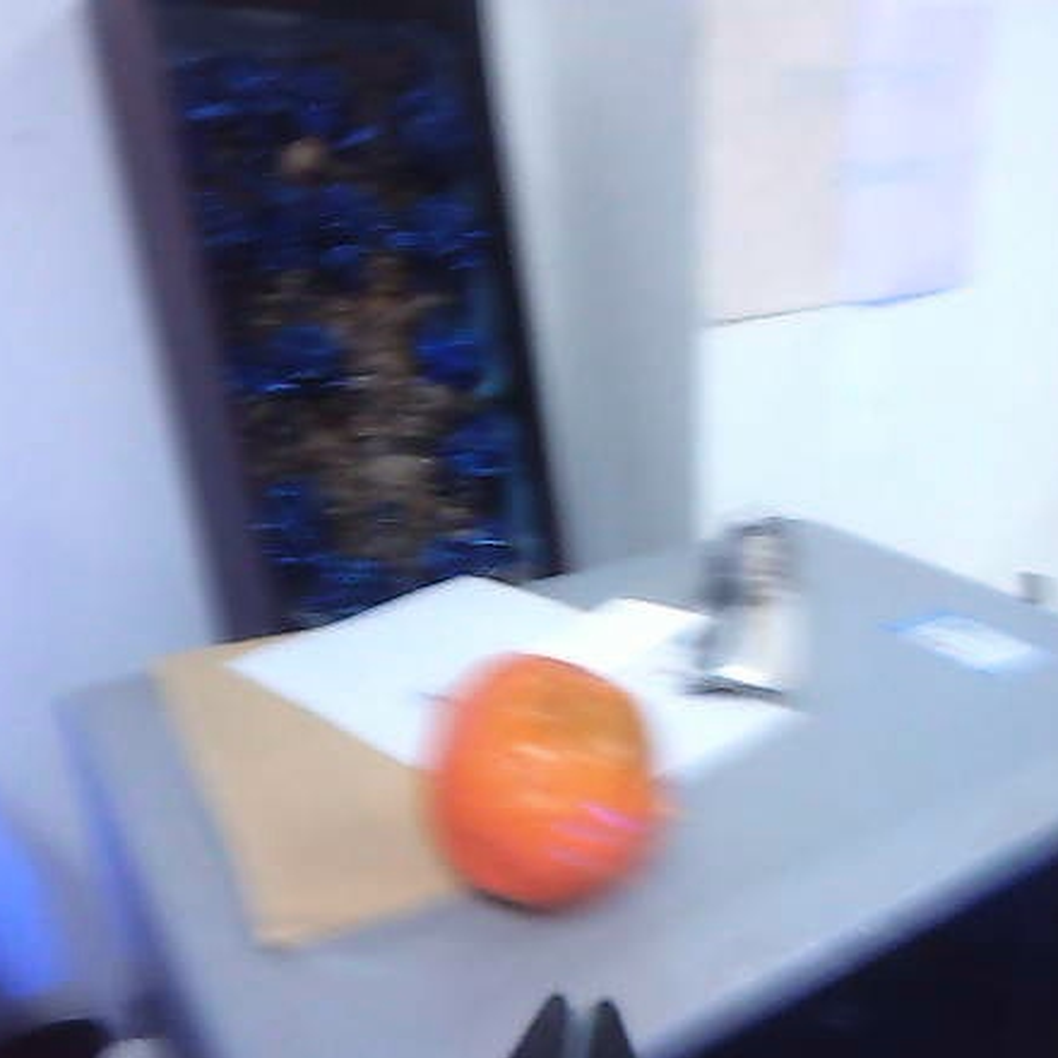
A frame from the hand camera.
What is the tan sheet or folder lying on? It is lying on the grey tabletop.
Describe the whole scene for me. A blurry view shows a grey tabletop with a round orange-red object, white papers, a tan sheet or folder, and a small dark and silvery object on it. Behind the table is a tall dark-framed panel with blue and brown patches, next to pale walls. The tips of a dark gripper show at the bottom edge.
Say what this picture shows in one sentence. A motion-blurred photo of a round orange-red object on a grey table with papers, seen from just behind a gripper's tips.
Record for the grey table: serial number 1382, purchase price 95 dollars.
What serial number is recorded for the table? 1382
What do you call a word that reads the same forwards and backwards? A palindrome
